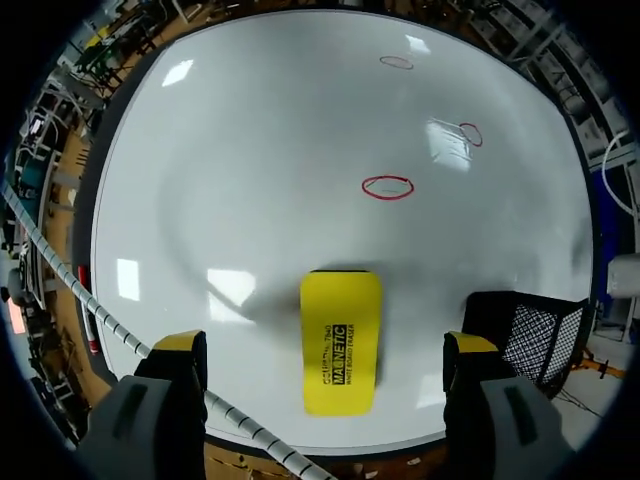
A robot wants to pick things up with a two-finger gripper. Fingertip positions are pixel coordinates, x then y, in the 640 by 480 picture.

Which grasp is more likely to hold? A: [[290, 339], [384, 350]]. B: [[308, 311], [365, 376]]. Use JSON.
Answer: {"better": "A", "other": "too_narrow"}

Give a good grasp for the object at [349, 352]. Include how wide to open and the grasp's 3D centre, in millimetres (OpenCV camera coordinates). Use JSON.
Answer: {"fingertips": [[290, 343], [385, 341]], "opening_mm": 70, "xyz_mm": [10, 72, 140]}

